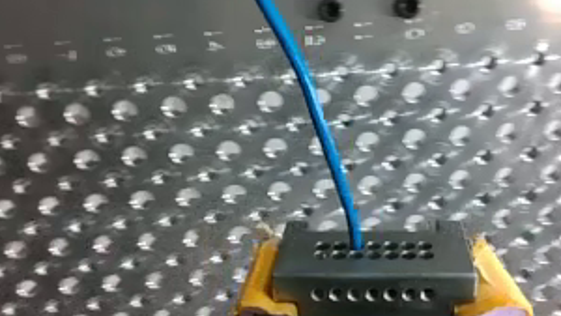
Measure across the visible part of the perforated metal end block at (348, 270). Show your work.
True size ≈ 4.0 cm
Edges: (273, 270), (474, 270)
Apparent size = 474 - 273 = 201 px
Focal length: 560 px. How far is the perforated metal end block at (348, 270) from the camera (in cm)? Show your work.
Distance from the camera = focal length · true size / apparent size = 560 · 4.0 / 201 = 11.1 cm
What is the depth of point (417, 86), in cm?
23.4
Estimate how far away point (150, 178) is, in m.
0.244
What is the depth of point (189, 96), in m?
0.232
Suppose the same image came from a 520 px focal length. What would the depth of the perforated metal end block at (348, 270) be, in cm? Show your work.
Distance from the camera = focal length · true size / apparent size = 520 · 4.0 / 201 = 10.3 cm
